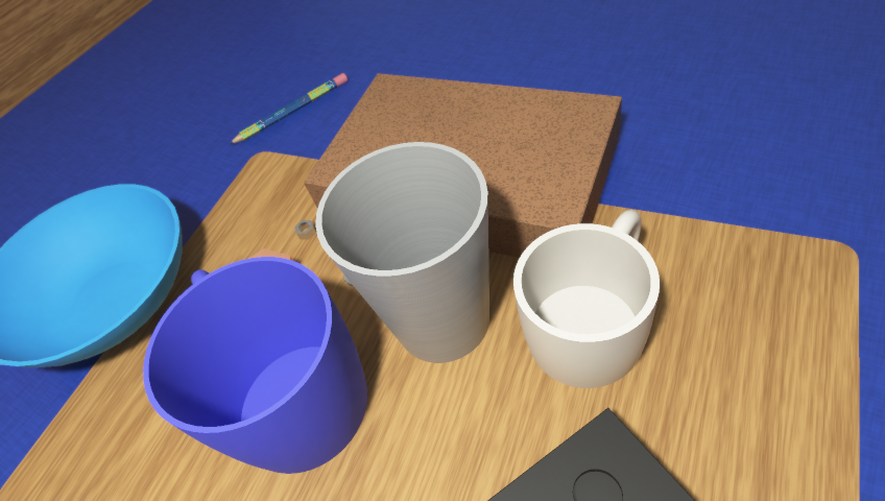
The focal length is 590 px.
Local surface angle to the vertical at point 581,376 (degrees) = 4
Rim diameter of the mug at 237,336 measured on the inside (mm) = 88
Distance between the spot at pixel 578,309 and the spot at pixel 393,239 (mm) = 114
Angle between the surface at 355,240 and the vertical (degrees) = 7
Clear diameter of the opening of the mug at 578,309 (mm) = 62
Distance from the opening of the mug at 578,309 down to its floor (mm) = 51
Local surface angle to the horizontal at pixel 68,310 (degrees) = 3
